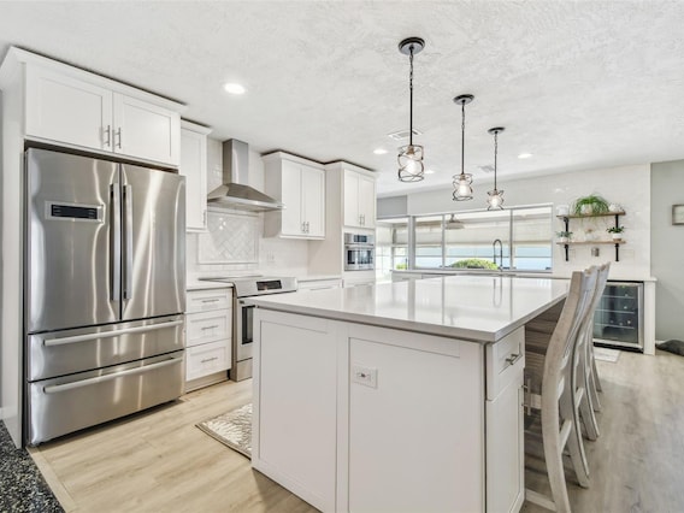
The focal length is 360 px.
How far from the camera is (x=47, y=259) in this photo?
2.18 m

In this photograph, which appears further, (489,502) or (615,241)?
(615,241)

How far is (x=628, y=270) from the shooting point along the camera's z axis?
4.82 metres

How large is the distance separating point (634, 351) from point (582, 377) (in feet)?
10.1

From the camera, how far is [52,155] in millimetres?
2208

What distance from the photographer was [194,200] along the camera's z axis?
335cm

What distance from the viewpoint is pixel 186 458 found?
2075 mm

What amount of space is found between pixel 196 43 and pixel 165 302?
177cm

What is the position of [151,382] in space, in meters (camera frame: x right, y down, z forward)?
(-1.40, 0.92, 2.65)

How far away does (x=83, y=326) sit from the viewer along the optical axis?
2321mm

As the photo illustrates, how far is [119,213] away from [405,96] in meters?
2.24

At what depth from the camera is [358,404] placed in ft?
4.77

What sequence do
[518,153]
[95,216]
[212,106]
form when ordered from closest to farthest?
[95,216] < [212,106] < [518,153]

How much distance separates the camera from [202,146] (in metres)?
3.44

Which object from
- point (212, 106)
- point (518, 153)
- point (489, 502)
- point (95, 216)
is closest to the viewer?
point (489, 502)

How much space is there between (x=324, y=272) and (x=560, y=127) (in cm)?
302

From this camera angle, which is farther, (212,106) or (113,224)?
(212,106)

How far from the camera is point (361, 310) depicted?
1.49m

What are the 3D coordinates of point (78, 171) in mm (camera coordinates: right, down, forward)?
(-1669, -538, 2300)

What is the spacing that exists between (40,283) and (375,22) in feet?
7.96

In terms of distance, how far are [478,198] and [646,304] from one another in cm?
270

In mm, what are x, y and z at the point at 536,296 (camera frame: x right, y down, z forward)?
(1082, 225, 1994)

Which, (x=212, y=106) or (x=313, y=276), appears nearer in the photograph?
(x=212, y=106)
